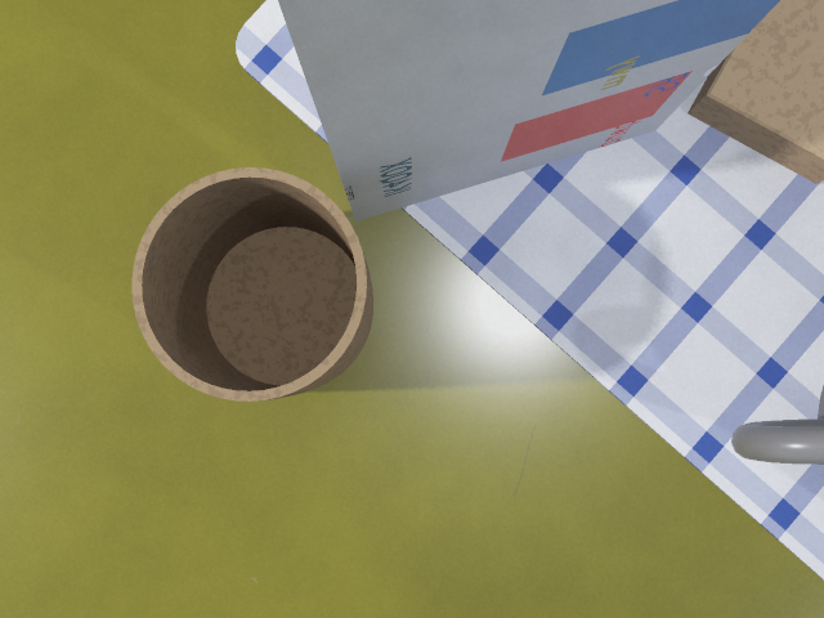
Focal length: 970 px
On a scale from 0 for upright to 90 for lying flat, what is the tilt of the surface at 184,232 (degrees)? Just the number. 0
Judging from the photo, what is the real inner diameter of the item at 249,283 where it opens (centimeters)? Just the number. 5.4
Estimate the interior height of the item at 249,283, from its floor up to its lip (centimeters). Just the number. 7.0
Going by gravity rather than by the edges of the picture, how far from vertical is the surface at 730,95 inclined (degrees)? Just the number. 89
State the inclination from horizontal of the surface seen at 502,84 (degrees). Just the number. 90
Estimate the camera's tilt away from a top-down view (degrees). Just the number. 4
